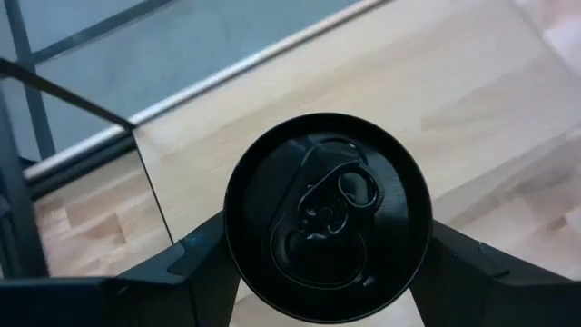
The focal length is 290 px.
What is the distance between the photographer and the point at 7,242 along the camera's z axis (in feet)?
1.03

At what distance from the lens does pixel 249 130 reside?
0.29 m

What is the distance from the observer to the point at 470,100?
27.5 cm

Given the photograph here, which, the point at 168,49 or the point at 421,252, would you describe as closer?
the point at 421,252

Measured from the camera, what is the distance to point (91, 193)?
338mm

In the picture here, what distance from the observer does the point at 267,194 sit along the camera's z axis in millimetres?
93

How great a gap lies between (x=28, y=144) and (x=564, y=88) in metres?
1.61

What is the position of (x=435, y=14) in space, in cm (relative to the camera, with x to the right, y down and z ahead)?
(14.5, -15.5, 29.7)

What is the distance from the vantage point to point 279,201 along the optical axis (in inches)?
3.62

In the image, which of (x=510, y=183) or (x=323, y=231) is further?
(x=510, y=183)

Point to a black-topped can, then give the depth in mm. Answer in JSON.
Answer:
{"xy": [327, 216], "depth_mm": 88}

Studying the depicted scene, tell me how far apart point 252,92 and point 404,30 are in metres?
0.17

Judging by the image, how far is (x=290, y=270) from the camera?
3.49 inches

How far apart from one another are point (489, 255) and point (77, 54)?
157.4 centimetres

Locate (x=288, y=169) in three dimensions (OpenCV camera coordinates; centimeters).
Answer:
(-0.2, 0.1, 9.4)

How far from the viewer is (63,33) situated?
127.1 centimetres

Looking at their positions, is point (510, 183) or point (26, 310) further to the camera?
point (510, 183)

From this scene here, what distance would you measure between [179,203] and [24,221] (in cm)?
13.6
